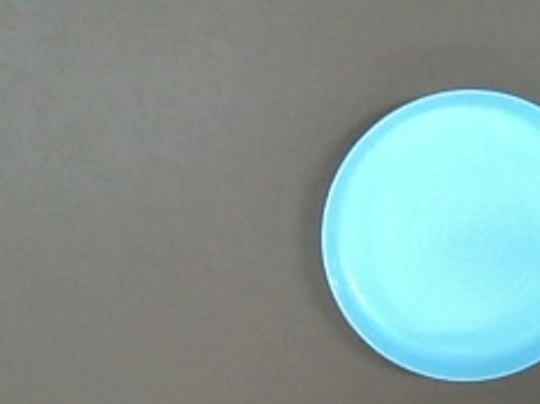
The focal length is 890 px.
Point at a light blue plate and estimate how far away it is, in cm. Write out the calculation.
Position in the image: (467, 216)
Edges: (467, 90), (467, 379)
Size in the image = 379 − 90 = 289 px
Real size ≈ 18.5 cm
Depth = focal length × real size ÷ size in the image = 890 × 18.5 ÷ 289 = 57.0 cm
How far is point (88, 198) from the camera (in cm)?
57.9
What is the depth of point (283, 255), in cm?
58.5
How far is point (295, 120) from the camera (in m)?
0.57
